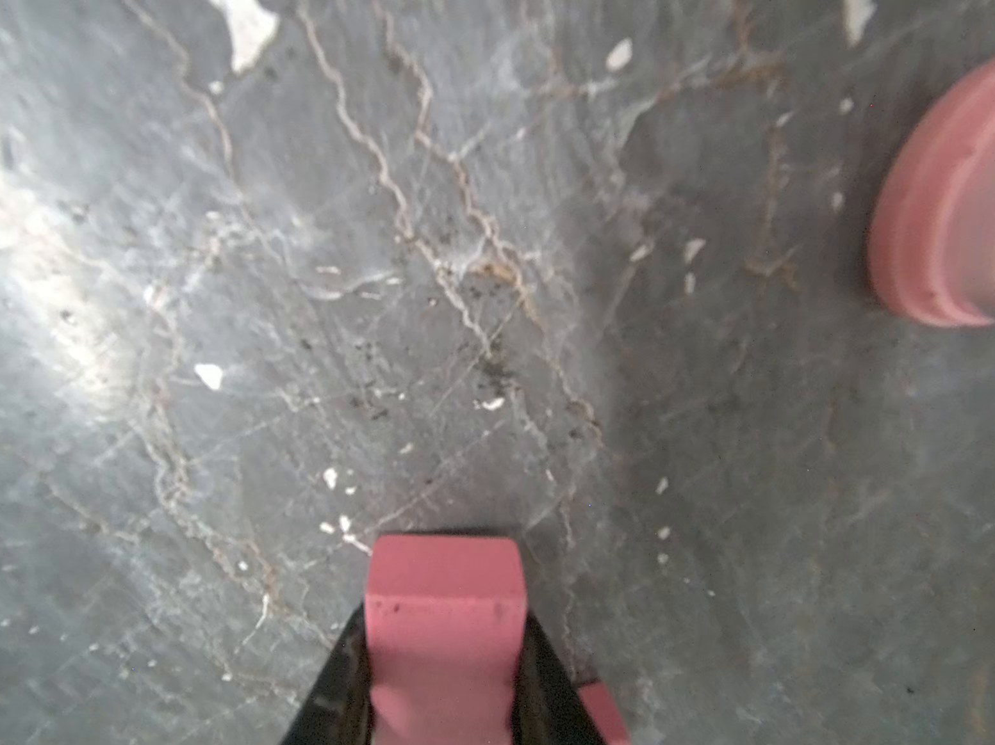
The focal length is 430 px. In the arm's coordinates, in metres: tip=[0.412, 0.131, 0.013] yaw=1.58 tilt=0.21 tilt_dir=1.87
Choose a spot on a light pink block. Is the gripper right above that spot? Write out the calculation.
Light pink block: at (442, 631)
Spot straight below the gripper: (449, 630)
Error right in the picture ≈ -0.004 m
Error up in the picture ≈ 0.016 m
Picture right, in the arm's axes = (cos(yaw), sin(yaw)) = (cos(1.58), sin(1.58)) = (-0.009, 1.000)
Picture up, in the arm's axes = (-sin(yaw), cos(yaw)) = (-1.000, -0.009)
Move = error right × picture right + error up × picture up = -0.004 × (-0.009, 1.000) + 0.016 × (-1.000, -0.009) = (-0.016, -0.004) m
New position = tip + move = (0.412, 0.131) + (-0.016, -0.004) = (0.396, 0.127) m
Length of the move = √((-0.016)² + (-0.004)²) = 0.016 m
Lined up (within 0.02 m)? 0.016 < 0.02, so yes
